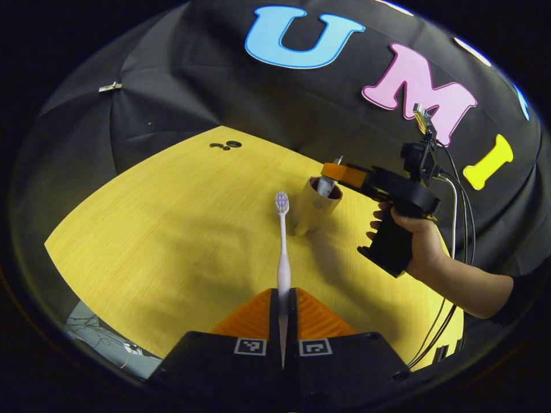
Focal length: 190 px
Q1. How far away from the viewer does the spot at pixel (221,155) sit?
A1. approximately 50.2 cm

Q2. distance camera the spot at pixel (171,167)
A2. approximately 39.3 cm

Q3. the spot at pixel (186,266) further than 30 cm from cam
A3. no

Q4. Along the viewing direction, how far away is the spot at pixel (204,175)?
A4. approximately 41.1 cm

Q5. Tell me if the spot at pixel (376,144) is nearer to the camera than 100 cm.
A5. yes

